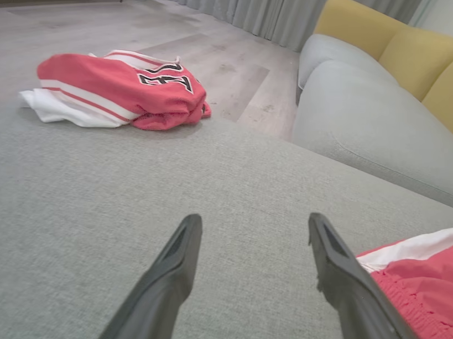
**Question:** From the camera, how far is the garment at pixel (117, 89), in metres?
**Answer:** Close to 0.285 m.

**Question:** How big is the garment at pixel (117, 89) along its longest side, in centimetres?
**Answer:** That's around 18.8 cm.

